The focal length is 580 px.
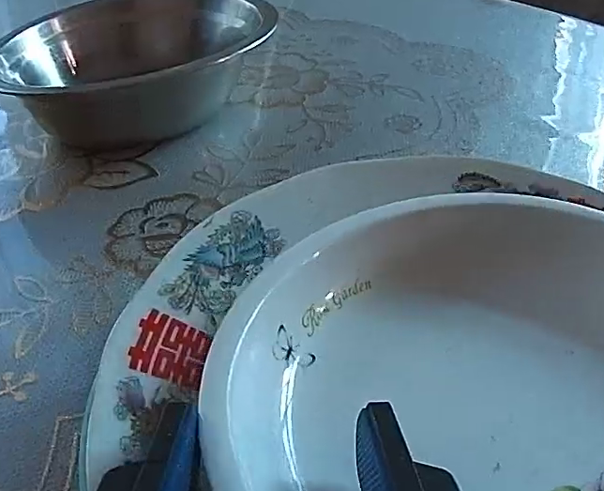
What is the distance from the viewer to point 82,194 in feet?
0.88

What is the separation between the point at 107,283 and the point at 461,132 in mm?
205

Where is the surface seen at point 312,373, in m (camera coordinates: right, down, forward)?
(0.003, 0.032, 0.143)

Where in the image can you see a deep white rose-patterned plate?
(480, 380)

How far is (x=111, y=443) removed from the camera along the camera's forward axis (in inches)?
4.75

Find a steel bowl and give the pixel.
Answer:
(128, 75)

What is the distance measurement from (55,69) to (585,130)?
0.33 meters

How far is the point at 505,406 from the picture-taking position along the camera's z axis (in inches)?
5.65

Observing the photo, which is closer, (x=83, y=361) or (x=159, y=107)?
(x=83, y=361)

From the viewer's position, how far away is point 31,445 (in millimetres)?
161

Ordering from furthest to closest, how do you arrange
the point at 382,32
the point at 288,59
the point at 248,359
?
the point at 382,32 → the point at 288,59 → the point at 248,359

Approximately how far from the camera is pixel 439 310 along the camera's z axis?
163mm

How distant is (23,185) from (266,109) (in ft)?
0.47

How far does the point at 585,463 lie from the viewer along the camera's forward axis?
13.0cm

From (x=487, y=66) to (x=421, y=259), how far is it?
11.01 inches

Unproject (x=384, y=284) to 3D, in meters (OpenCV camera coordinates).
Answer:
(0.024, 0.011, 0.164)

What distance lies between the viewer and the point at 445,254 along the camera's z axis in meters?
0.17

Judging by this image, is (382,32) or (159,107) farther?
(382,32)

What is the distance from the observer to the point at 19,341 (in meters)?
0.19
